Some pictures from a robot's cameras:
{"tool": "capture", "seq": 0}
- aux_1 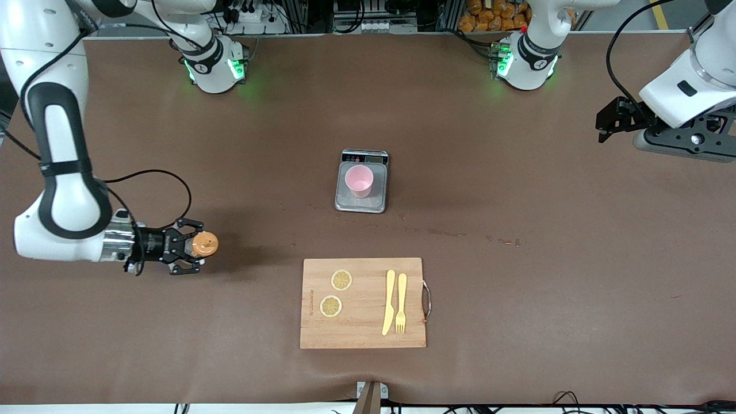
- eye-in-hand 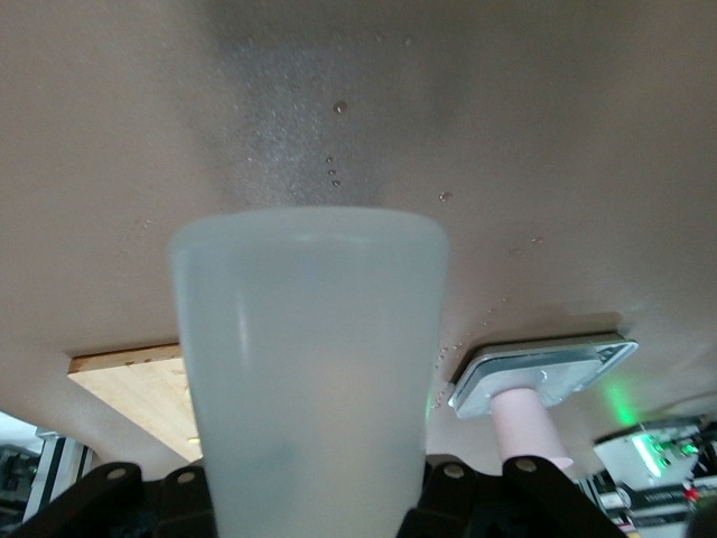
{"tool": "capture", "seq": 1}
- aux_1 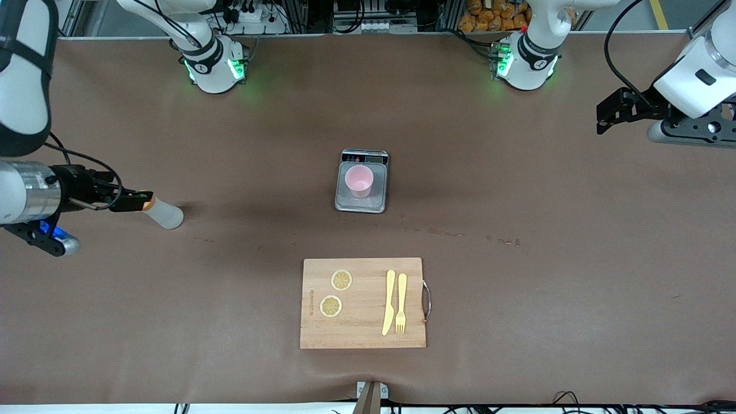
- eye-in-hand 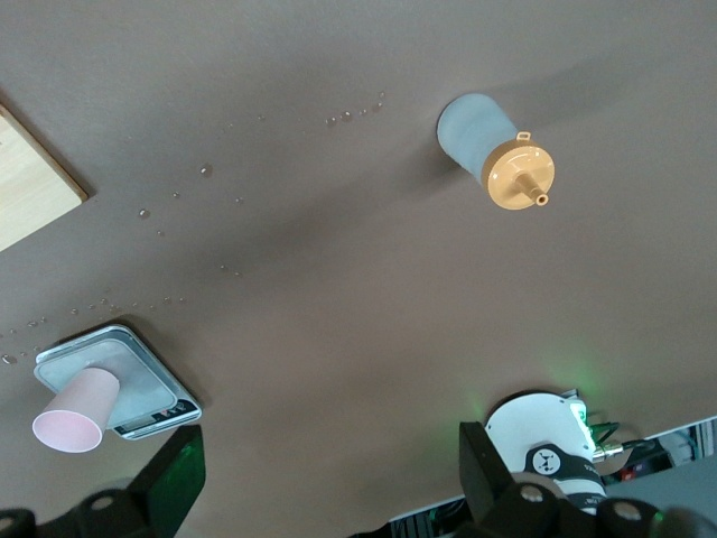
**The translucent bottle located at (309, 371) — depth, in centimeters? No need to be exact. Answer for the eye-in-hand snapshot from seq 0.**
9 centimetres.

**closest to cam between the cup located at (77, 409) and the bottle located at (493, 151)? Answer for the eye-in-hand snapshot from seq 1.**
The bottle.

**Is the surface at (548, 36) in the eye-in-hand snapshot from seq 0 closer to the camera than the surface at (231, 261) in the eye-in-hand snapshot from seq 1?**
Yes.

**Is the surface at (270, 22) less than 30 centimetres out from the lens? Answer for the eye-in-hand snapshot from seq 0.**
Yes.

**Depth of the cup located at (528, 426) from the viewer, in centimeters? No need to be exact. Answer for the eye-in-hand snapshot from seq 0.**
47 centimetres.

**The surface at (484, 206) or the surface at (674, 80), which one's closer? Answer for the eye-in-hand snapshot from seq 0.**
The surface at (674, 80).

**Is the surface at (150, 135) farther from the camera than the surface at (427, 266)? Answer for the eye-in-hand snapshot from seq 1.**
No.

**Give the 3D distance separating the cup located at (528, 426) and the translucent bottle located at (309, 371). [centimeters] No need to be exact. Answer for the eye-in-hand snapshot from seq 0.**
46 centimetres.

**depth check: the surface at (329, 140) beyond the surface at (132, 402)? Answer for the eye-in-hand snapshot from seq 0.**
No.

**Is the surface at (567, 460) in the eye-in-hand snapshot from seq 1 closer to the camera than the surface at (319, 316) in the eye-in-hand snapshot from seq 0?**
No.

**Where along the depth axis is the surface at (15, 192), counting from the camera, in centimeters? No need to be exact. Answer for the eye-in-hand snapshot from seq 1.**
47 centimetres.

